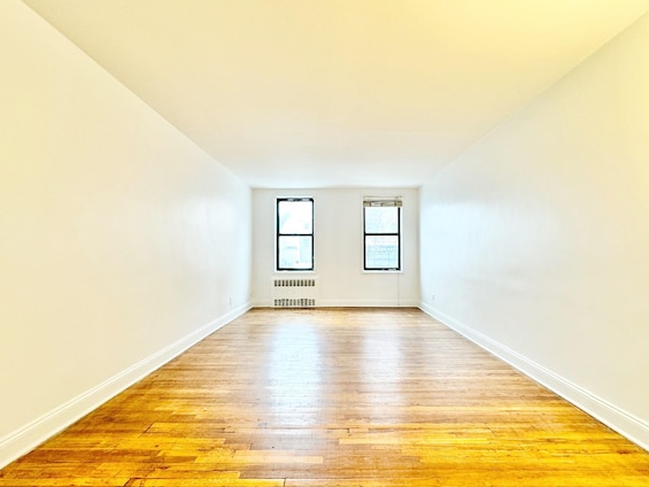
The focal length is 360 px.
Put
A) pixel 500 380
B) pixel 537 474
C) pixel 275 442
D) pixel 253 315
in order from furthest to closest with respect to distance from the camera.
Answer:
pixel 253 315 > pixel 500 380 > pixel 275 442 > pixel 537 474

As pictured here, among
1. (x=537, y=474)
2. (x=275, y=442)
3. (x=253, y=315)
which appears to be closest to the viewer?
(x=537, y=474)

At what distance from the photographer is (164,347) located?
3400mm

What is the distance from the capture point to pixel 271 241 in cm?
714

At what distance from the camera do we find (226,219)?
545cm

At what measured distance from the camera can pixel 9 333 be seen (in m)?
1.83

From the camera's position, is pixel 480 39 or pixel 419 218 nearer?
pixel 480 39

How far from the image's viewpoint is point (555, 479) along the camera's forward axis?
158cm

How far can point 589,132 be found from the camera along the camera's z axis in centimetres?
227

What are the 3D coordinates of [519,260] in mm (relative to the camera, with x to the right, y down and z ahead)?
(1732, 149, 3109)

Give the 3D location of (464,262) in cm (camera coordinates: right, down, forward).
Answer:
(179, 24, 451)

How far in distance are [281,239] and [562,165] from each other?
17.6 feet

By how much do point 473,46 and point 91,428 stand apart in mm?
3220

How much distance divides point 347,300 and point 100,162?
5227 mm

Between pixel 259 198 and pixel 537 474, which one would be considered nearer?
pixel 537 474

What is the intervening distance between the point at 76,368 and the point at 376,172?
451 centimetres

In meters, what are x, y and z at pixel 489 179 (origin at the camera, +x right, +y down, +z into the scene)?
(1.75, -0.67, 3.73)

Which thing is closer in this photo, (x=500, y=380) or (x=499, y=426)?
(x=499, y=426)

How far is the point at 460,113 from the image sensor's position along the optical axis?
3.21m

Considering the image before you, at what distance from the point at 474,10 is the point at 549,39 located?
1.95 ft

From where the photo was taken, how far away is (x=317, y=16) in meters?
1.94

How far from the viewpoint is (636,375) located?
1.90 m

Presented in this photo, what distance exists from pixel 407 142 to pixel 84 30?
303cm
